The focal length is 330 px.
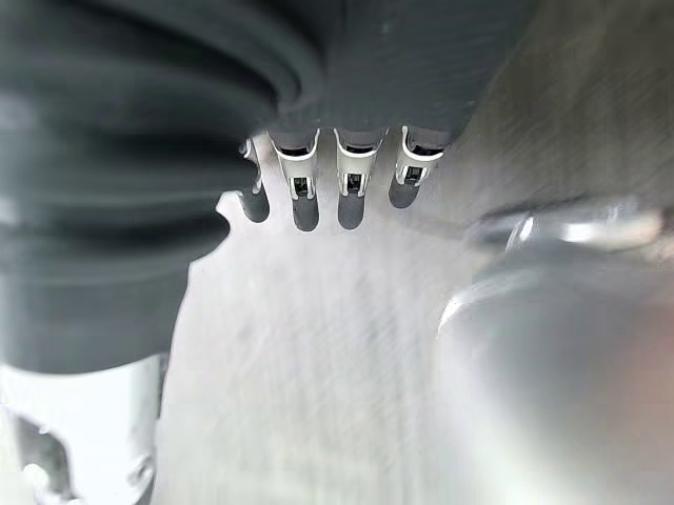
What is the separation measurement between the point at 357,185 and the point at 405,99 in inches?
4.11

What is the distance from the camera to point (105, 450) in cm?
6.6

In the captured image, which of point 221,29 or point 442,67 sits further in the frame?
point 442,67

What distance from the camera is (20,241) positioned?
4.3 cm

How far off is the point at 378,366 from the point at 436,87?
543 mm

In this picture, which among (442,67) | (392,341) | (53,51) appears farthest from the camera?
(392,341)

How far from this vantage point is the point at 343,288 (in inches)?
21.51

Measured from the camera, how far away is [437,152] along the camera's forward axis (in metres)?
0.14

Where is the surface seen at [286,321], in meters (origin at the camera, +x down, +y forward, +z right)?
(0.089, 0.580, -0.061)

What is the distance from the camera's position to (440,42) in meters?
0.06

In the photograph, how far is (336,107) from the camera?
0.229 feet

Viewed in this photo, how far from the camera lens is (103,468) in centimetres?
6.7

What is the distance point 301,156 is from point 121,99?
116 millimetres

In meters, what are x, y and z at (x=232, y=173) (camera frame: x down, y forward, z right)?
(-0.017, 0.058, -0.016)

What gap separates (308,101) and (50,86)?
0.04 m

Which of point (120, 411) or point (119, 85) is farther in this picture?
point (120, 411)

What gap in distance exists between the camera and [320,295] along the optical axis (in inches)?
21.90

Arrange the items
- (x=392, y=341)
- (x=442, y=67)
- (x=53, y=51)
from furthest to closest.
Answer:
(x=392, y=341) → (x=442, y=67) → (x=53, y=51)

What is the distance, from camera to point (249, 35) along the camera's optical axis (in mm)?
43

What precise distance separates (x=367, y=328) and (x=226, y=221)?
50.9 cm

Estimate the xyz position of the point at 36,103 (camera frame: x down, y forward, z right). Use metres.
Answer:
(-0.019, 0.037, -0.033)

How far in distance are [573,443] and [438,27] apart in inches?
7.25

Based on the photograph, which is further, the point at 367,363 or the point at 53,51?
the point at 367,363
